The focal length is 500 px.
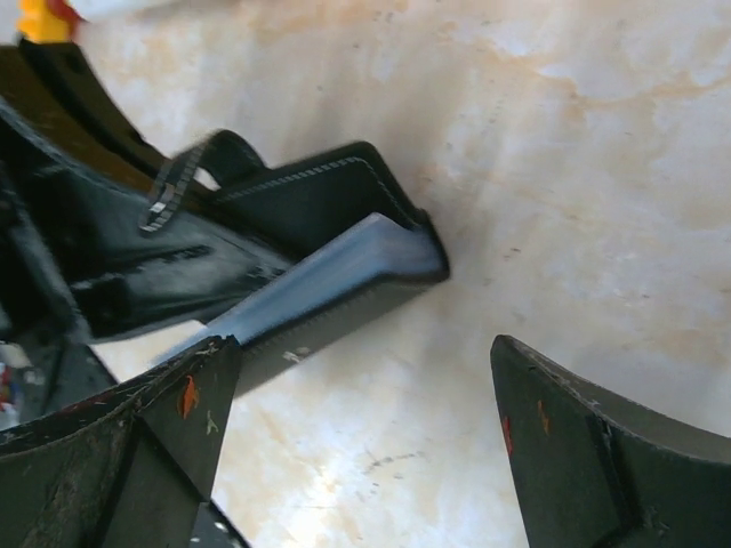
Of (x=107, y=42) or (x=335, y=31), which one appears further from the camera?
(x=107, y=42)

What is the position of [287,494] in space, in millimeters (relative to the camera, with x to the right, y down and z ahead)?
(-38, 109, 241)

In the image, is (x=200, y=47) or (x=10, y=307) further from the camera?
(x=200, y=47)

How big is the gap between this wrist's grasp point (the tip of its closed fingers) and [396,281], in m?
0.023

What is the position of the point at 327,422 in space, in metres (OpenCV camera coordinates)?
(-0.017, 0.068, 0.227)

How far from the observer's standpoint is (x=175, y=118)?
0.306 meters

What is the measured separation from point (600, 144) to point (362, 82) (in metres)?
0.107

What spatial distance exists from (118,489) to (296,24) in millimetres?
228

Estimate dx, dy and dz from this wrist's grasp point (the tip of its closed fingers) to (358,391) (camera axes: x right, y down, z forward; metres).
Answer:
(-0.001, 0.030, 0.068)

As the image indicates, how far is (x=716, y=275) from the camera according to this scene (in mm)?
141

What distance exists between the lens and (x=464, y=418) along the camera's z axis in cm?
18.6

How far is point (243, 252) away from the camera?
0.172m

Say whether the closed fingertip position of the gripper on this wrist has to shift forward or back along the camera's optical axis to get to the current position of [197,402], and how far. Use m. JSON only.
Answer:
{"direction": "back", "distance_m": 0.030}

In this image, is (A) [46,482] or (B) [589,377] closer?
(A) [46,482]

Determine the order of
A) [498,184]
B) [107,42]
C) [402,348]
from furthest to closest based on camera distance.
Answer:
[107,42] > [402,348] > [498,184]

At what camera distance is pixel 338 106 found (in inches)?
8.96

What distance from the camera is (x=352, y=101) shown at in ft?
0.731

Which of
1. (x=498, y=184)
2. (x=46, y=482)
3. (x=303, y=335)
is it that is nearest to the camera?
(x=46, y=482)

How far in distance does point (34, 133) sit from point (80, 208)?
0.089 feet

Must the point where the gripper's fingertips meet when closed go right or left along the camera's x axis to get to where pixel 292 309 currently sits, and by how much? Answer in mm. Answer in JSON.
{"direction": "left", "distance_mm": 20}

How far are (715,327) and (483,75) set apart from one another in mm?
116

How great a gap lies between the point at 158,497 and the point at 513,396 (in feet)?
0.280

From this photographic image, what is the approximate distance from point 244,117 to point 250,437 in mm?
170

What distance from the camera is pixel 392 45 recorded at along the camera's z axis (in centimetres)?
21.0

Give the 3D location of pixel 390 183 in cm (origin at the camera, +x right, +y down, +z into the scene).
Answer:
(0.8, -3.0, 16.5)

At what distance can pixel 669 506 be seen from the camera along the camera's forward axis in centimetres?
6.1

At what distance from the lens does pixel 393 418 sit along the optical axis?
206 mm
